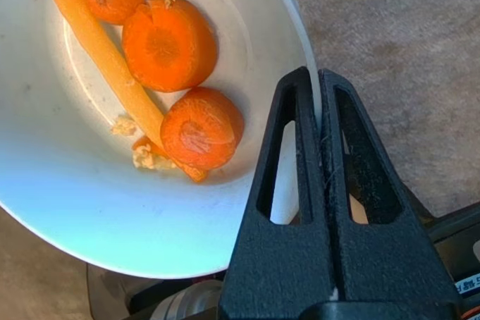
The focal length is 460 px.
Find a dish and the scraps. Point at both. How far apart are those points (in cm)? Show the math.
Dish: pixel (1, 126), depth ≈ 14.8 cm
Scraps: pixel (163, 48), depth ≈ 14.4 cm
Difference across the image ≈ 6.0 cm
Depth difference = 14.8 - 14.4 = 0.4 cm
Distance = sqrt(difference across the image^2 + depth difference^2) = sqrt(6.0^2 + 0.4^2) = 6.0 cm
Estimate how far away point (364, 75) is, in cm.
73.4
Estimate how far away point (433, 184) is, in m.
0.772
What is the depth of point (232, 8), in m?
0.145
